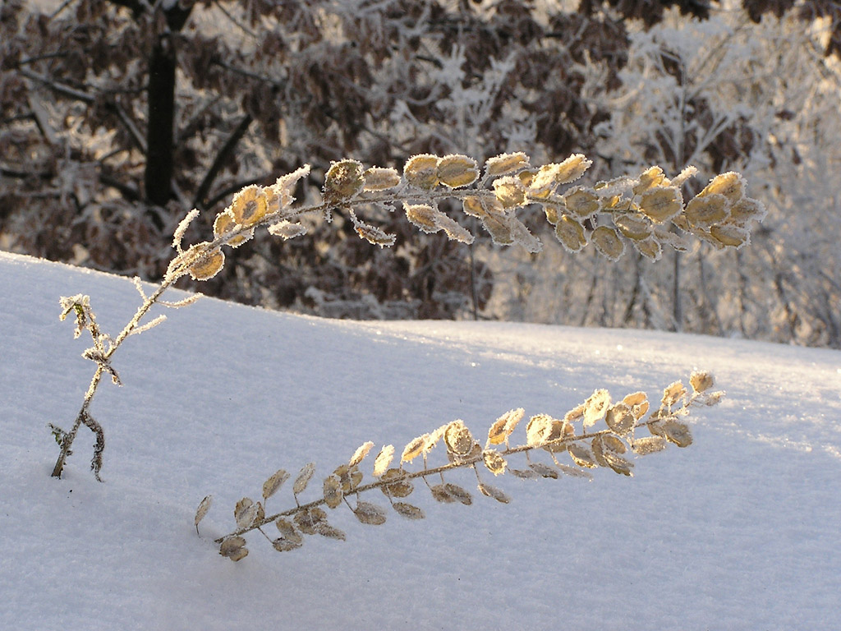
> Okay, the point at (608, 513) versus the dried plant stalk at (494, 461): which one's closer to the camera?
dried plant stalk at (494, 461)
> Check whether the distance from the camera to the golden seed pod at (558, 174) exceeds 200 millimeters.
Yep.
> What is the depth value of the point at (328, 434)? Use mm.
370
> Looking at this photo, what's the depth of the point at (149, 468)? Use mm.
326
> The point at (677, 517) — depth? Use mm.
353
